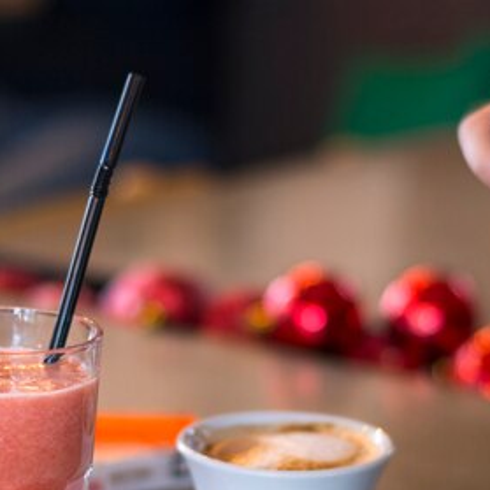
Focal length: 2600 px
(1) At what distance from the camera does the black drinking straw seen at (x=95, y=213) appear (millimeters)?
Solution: I'd estimate 1053 mm.
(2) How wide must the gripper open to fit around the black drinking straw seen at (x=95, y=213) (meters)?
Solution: roughly 0.006 m
